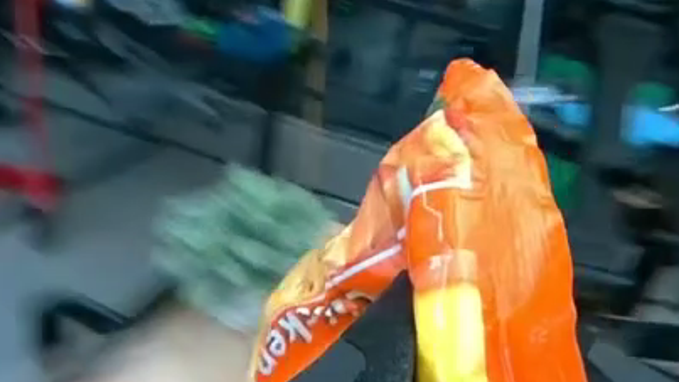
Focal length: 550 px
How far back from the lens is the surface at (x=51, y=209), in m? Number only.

2.168

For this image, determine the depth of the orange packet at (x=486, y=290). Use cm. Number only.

7.2

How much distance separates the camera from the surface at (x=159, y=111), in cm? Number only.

320.7

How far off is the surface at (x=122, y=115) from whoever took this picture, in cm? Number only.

304.4

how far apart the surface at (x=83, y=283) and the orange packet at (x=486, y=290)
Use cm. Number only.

197.2

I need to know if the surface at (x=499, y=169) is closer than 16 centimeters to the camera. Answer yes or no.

Yes.

